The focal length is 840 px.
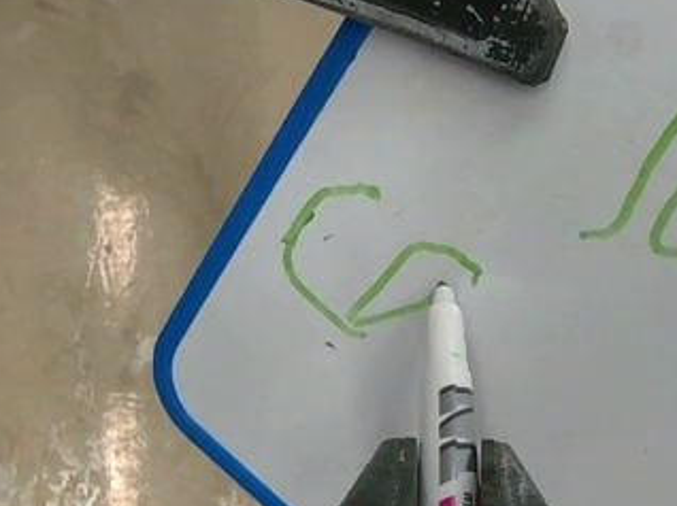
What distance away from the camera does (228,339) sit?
0.213 metres

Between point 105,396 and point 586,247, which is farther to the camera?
point 105,396

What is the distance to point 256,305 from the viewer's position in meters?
0.207

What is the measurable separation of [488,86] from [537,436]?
76 millimetres

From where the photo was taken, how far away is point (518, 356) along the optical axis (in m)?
0.178

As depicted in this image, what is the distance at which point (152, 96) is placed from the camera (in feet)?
1.464

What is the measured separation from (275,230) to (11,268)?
263 millimetres

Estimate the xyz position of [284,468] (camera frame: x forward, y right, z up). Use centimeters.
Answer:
(21.4, -1.4, -5.5)

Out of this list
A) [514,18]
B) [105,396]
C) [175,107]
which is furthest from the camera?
[175,107]

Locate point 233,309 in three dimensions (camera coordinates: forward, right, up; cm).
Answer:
(21.0, -2.5, -1.4)

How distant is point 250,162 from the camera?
0.439 metres

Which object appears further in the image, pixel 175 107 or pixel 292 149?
pixel 175 107

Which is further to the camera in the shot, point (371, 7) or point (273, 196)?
point (273, 196)

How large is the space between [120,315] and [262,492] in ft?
0.716

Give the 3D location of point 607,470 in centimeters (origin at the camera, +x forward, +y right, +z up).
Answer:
(17.2, 5.8, -4.7)

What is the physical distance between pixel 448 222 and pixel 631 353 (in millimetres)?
48

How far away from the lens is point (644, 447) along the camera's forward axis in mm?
168

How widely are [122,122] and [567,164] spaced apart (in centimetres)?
31.8

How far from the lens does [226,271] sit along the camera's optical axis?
0.209 m

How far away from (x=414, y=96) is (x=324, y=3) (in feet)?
0.083

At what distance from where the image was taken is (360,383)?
0.654 ft

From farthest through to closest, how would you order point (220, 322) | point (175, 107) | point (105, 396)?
point (175, 107) > point (105, 396) > point (220, 322)

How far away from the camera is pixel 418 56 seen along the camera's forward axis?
17.5 cm
